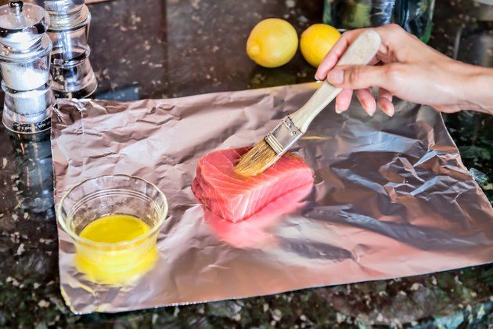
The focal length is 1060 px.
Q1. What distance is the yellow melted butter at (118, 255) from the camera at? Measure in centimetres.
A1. It's roughly 93.2cm from the lens.

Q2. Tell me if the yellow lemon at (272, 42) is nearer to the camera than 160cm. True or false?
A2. True.

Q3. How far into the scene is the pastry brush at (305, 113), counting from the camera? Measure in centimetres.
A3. Around 102.6cm.

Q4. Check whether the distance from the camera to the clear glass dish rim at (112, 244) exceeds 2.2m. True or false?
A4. False.

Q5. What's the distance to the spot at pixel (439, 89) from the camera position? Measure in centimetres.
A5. The spot at pixel (439, 89) sits about 101.5cm away.

